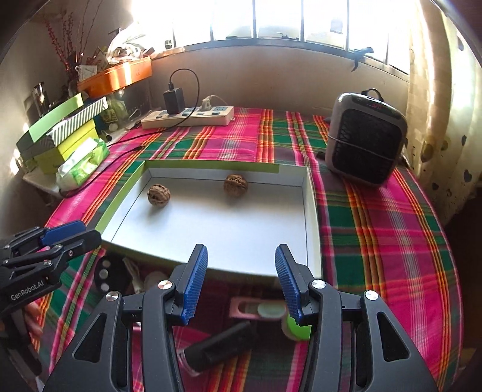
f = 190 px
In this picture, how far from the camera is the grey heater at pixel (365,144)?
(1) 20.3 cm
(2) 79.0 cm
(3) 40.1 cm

1

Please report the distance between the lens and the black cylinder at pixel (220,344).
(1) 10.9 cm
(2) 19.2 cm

1

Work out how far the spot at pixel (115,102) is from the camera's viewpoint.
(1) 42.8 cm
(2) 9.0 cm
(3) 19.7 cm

1

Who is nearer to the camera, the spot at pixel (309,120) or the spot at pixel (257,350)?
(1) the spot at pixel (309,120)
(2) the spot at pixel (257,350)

2

